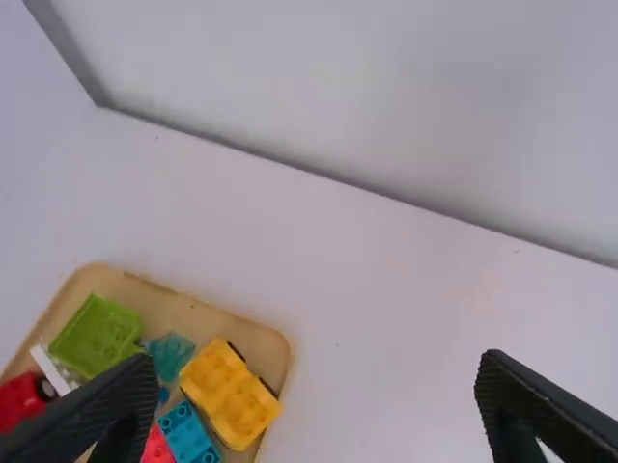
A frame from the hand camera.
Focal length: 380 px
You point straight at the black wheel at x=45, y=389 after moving twenty-six centimetres left and twenty-two centimetres down.
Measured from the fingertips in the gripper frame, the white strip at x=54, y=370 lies twenty-five centimetres left, twenty centimetres down and nineteen centimetres forward.
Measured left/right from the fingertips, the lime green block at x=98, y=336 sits twenty-one centimetres left.
